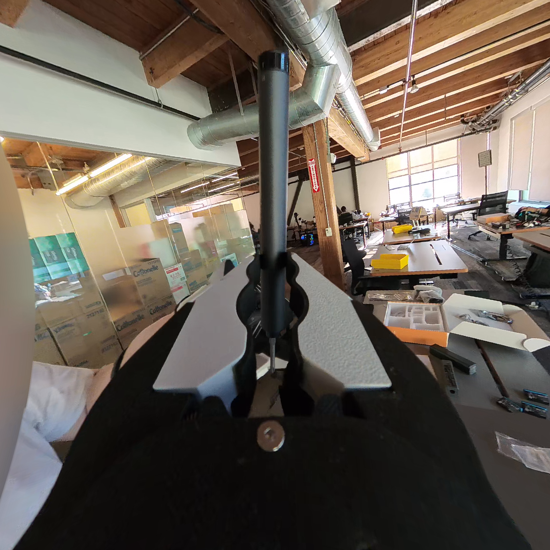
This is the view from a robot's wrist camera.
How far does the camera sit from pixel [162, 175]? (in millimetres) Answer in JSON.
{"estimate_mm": 2730}
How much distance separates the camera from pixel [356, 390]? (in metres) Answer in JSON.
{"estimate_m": 0.063}
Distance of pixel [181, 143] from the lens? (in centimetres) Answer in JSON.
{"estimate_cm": 291.7}
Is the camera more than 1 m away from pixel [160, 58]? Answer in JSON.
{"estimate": true}
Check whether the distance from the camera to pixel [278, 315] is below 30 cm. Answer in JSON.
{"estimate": true}
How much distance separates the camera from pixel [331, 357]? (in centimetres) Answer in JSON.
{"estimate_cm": 7.2}
